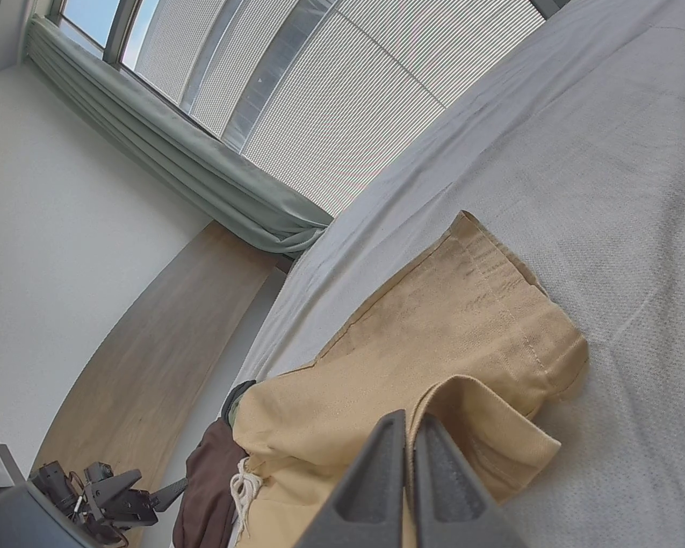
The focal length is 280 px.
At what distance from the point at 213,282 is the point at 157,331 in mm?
320

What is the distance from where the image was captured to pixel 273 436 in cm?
24.6

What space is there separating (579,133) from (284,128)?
1.226 metres

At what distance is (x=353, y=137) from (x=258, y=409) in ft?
3.628

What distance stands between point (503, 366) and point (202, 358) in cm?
113.6

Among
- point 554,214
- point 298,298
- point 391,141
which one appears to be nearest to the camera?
point 554,214

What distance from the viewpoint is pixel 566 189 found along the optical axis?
0.525 feet

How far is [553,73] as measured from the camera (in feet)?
0.913

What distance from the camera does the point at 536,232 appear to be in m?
0.168

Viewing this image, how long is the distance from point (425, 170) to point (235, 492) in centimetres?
62.1

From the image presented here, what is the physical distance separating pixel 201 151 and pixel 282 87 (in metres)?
0.460

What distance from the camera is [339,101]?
1.047 metres

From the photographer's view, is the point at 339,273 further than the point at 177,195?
No

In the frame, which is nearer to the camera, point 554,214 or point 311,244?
point 554,214

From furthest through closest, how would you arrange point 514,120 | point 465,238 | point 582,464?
1. point 514,120
2. point 465,238
3. point 582,464

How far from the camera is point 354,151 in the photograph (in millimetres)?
1170

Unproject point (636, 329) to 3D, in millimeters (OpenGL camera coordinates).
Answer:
(126, -26, -77)

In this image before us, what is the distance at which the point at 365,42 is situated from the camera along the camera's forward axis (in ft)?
2.872

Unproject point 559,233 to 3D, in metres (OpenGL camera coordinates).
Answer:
(0.142, 0.027, -0.148)

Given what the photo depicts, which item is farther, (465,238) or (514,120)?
(514,120)

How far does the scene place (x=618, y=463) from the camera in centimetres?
5.9

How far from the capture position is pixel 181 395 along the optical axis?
0.898m

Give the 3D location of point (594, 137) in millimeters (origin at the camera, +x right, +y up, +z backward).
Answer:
(203, 117, -154)
